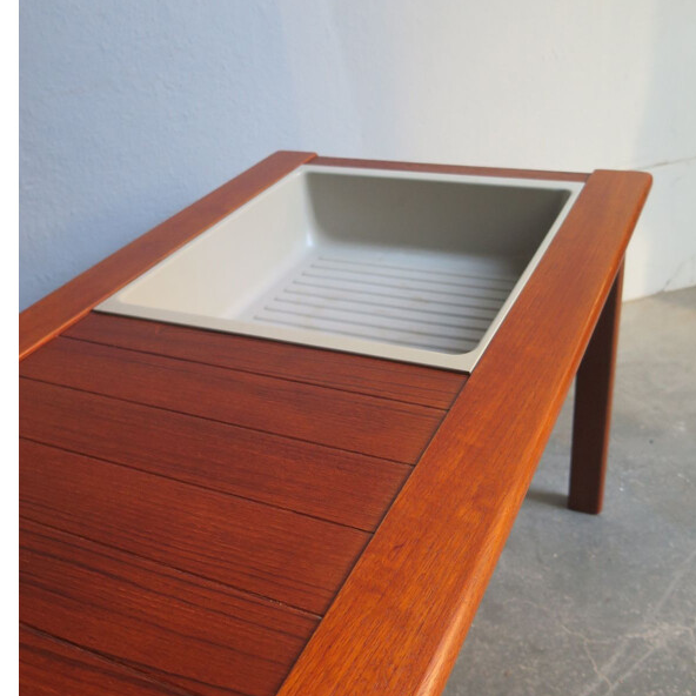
| direct distance the wooden slat at <240, 397>–the rectangular cutout in tabletop at <361, 263> | 1.3 ft |
| the tapered table leg at <594, 409> depth value | 5.1 ft |
| depth of the wooden slat at <240, 397> | 3.5 ft |
| spatial distance the point at <312, 71> to the tapered table leg at <594, 409> | 2.0 ft |
